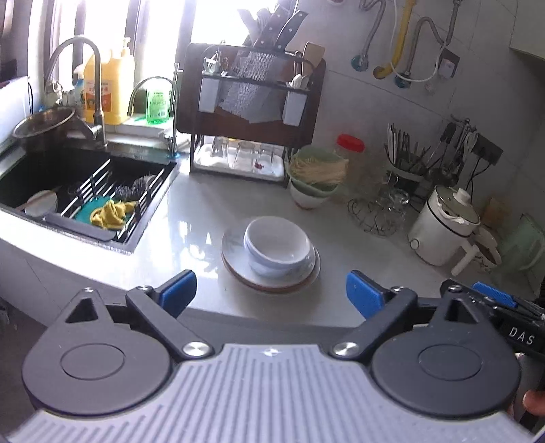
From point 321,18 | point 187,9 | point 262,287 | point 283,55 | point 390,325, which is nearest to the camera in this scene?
point 390,325

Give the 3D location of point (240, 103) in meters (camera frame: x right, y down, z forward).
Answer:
(-0.081, -0.287, 0.615)

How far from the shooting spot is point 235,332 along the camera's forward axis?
442mm

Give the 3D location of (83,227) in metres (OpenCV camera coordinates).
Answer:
(-0.429, 0.029, 0.468)

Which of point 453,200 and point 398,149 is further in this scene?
point 398,149

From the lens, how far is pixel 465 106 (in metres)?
0.696

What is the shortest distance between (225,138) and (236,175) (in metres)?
0.119

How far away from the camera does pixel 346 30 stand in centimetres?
59.4

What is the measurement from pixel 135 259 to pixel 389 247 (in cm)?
63.4

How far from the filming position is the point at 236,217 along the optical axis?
618 millimetres

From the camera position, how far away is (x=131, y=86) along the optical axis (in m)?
0.780

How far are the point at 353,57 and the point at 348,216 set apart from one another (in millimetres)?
495

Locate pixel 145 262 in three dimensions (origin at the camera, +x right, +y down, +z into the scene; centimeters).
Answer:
(-24.8, 9.2, 45.6)

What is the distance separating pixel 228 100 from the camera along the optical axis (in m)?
0.607

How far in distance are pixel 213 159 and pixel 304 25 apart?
503mm

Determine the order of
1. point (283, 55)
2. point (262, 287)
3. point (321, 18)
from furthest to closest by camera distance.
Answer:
point (321, 18), point (283, 55), point (262, 287)

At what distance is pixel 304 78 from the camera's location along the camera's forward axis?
586mm

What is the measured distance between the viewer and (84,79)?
2.116 feet

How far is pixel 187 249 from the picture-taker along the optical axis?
505 mm

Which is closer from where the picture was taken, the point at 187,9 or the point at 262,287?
the point at 262,287

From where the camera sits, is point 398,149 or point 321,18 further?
point 398,149

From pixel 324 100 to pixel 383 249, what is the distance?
0.489 meters

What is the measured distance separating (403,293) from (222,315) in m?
0.380
